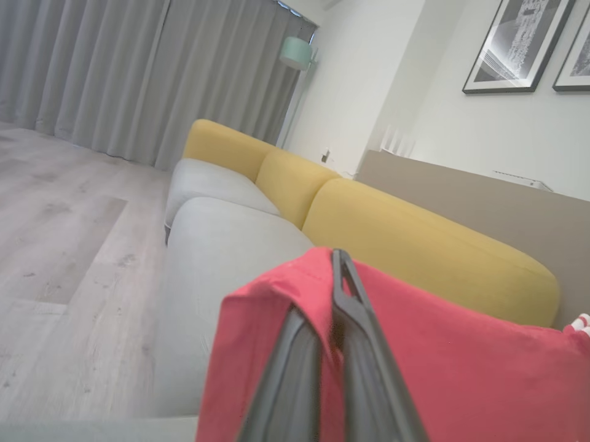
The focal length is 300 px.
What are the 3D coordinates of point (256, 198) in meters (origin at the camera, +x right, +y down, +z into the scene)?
(-0.223, -0.132, 1.834)

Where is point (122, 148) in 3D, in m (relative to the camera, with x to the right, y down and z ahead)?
(-1.688, -0.716, 3.154)

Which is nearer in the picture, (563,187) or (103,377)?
(103,377)

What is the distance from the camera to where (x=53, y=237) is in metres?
1.323

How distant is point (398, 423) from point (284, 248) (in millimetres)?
1030

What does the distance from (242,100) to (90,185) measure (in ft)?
6.115

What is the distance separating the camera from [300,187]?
1.811 metres

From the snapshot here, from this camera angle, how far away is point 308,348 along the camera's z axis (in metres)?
0.065

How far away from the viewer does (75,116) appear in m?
2.998

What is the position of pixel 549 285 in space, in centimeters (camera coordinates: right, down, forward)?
(66.4, 16.9, 69.9)

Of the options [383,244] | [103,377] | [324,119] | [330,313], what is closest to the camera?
[330,313]

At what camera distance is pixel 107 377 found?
2.555ft

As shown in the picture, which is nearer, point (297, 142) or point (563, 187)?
point (563, 187)

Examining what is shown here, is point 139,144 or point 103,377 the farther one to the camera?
point 139,144

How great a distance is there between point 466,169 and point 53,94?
3.493 m

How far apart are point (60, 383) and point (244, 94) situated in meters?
3.213

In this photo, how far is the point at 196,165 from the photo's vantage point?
2.181m

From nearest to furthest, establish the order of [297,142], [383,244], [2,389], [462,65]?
[2,389]
[383,244]
[462,65]
[297,142]

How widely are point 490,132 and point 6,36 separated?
149.43 inches

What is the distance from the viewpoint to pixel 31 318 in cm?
87.4

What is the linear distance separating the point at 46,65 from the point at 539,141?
3827 millimetres

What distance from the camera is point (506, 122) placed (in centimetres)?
138.4

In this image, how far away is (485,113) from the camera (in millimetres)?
1505
